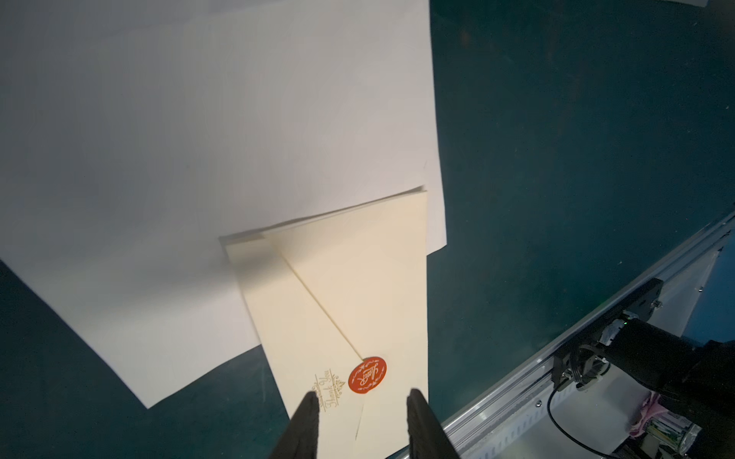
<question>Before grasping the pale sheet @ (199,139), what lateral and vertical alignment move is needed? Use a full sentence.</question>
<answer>The planar move that aligns the end effector with the pale sheet @ (199,139) is 6.3 centimetres to the left and 7.8 centimetres up.</answer>
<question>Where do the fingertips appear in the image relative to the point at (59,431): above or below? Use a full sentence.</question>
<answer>The fingertips appear above the point at (59,431) in the image.</answer>
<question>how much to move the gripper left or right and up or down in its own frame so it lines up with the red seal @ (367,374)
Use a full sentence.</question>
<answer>Move the gripper 0.4 centimetres to the right and 7.4 centimetres down.</answer>
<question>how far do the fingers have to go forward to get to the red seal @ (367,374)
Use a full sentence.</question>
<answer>Only counting the approach direction, the red seal @ (367,374) is forward of the fingertip plane by 6.6 centimetres.</answer>
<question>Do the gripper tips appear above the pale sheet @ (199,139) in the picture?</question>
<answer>No.</answer>
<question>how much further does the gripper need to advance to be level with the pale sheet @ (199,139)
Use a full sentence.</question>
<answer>Measured along the approach axis, the fingertips are short of the pale sheet @ (199,139) by 4.5 centimetres.</answer>
